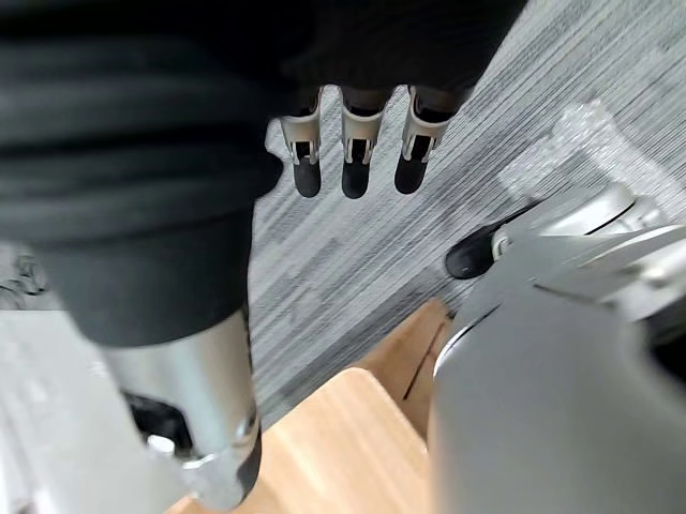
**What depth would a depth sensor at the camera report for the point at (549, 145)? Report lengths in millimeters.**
548 mm

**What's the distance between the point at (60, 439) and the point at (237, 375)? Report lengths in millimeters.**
777 mm

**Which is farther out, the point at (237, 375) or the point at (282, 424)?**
the point at (282, 424)

